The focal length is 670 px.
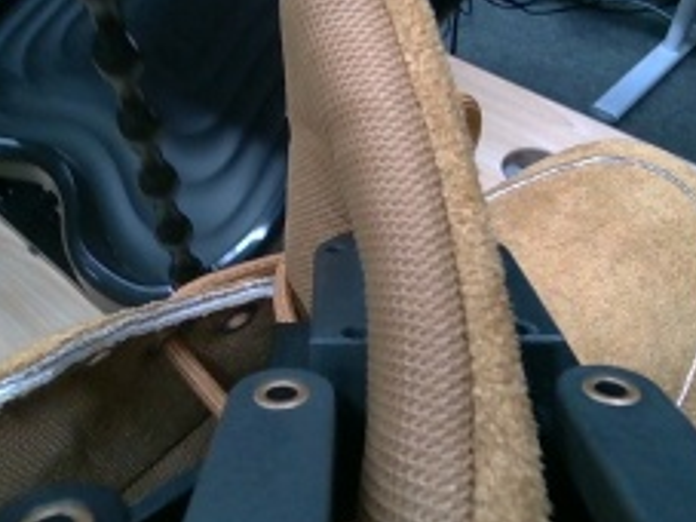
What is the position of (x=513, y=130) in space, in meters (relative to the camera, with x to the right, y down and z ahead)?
(0.136, -0.108, 0.544)

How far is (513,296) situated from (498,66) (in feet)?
5.665

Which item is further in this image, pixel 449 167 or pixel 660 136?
pixel 660 136

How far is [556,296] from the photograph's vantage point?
0.178 m

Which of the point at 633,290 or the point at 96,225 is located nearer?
the point at 633,290

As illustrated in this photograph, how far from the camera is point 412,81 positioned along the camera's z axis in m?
0.085

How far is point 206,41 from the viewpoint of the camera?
36.6 centimetres

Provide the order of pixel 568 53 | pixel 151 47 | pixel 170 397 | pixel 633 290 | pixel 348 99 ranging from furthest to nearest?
1. pixel 568 53
2. pixel 151 47
3. pixel 633 290
4. pixel 170 397
5. pixel 348 99

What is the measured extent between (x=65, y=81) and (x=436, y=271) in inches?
15.08

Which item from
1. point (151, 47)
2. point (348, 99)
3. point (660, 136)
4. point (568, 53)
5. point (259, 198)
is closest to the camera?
point (348, 99)

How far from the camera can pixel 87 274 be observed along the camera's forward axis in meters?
0.322

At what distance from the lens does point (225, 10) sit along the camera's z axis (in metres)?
0.367

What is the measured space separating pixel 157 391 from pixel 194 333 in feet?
0.054

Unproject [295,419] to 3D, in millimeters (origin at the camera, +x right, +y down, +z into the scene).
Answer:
(-5, 16, 68)

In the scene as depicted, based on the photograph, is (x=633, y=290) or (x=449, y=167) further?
(x=633, y=290)

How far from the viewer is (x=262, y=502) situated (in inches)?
2.26

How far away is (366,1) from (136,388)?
0.091 m

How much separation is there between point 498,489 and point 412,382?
14 millimetres

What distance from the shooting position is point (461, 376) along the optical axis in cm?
7.1

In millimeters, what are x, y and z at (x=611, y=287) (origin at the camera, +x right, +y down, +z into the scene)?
(71, 7, 179)

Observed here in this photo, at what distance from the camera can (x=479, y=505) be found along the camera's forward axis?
0.215 feet

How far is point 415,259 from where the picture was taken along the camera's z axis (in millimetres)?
77

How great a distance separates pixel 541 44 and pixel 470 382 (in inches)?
73.29
